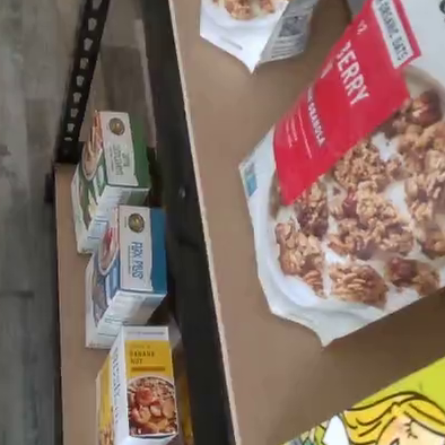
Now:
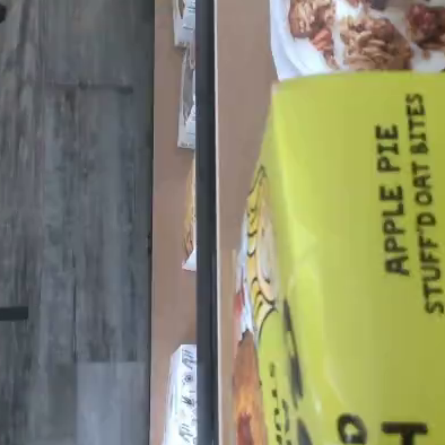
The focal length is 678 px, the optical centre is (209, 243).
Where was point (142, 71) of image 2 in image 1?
[43, 277]
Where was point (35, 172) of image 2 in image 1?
out of view
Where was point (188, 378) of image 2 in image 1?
out of view
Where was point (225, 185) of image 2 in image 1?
[239, 396]
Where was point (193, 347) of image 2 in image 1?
out of view
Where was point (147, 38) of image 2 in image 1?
[46, 246]
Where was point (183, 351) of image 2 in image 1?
out of view
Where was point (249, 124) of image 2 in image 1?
[250, 342]
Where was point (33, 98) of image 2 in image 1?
out of view
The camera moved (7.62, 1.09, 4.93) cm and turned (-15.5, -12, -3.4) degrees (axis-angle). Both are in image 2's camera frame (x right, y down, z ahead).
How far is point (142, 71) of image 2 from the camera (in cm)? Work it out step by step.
Match in image 1: (43, 277)
Lens distortion: small
Without the rotation = (43, 277) rotated by (15.5, 12, 3.4) degrees = (190, 86)
Shift in x = 190 − 142 = 48 px
Pixels from centre = 190 − 209 = -19 px
Depth = (focal length × move right − pixels from centre × move ahead) ÷ shift = (678 × 7.62 − (-19) × 4.93) ÷ 48 = (5166.36 − (-93.67)) ÷ 48 = 5260.03 ÷ 48 = 109.6 cm
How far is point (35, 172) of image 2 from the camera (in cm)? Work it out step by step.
Match in image 1: out of view, so can't triangulate
Depth ≈ 102.6 cm
